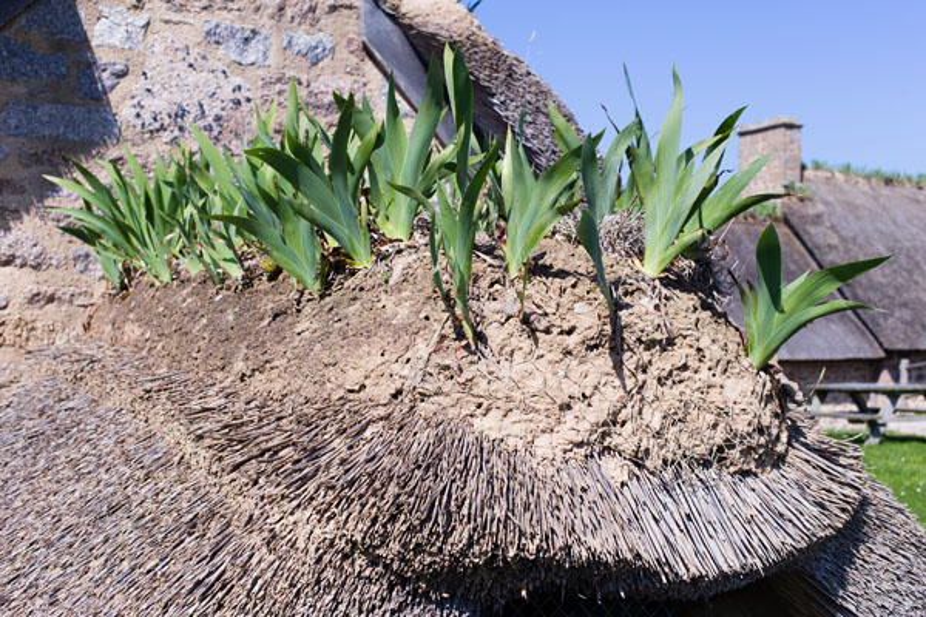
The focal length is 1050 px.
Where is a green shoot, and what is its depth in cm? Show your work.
Pixel: (684, 188)
Endpoints: (658, 275), (678, 76)
Apparent size = √((678 − 658)² + (275 − 76)²) = 200 px
Physical size ≈ 34.0 cm
Depth = focal length × physical size / apparent size = 1050 × 34.0 / 200 = 178.5 cm
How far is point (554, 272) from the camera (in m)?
1.816
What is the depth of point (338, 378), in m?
1.770
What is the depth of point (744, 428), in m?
1.733
